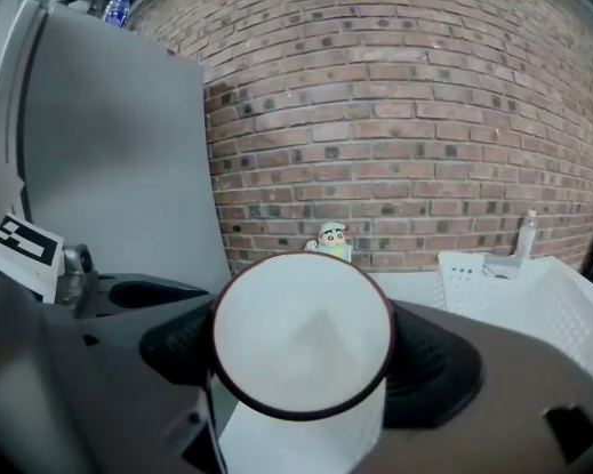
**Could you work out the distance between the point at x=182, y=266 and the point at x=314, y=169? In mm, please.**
roughly 476 mm

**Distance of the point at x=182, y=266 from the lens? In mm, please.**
I'd say 439 mm.

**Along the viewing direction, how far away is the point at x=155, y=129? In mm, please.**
Around 307 mm.

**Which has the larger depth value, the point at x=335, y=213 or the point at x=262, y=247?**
The point at x=262, y=247 is more distant.

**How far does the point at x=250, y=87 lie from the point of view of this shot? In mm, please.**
About 434 mm.

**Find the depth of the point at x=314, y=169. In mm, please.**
Approximately 494 mm.

